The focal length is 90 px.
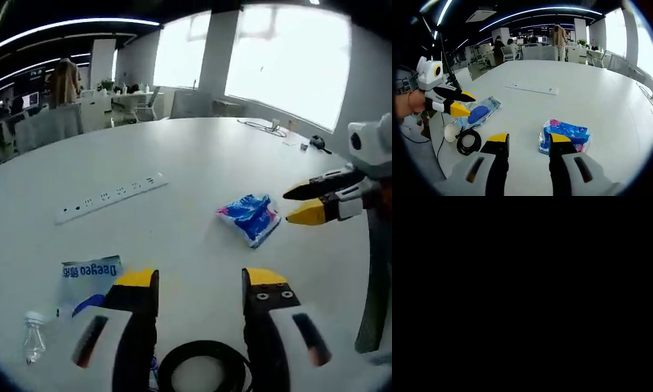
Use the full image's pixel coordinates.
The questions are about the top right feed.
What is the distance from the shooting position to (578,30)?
3.428 metres

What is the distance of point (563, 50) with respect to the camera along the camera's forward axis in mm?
2180

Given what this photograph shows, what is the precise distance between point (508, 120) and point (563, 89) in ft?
0.970

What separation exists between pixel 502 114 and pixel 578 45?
3401 mm

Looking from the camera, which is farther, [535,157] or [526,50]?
[526,50]

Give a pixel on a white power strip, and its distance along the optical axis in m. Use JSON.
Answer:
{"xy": [532, 88], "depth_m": 0.446}

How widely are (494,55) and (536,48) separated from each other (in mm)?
3395

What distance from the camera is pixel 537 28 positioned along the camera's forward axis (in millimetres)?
2500

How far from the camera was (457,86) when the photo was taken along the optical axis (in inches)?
25.90

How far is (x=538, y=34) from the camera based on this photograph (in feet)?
8.744

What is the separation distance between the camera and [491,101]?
366mm

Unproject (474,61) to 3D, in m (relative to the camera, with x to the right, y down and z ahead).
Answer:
(-3.342, -2.160, 4.522)

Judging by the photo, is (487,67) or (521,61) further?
(487,67)

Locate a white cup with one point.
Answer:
(452,132)

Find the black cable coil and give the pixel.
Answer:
(468,141)

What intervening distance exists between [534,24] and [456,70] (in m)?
5.144

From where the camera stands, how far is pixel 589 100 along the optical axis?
0.310 metres

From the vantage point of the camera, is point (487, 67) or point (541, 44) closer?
point (541, 44)

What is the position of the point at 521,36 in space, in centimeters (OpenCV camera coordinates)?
(-20.5, -244.9, 301.1)

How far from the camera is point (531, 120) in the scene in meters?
0.285
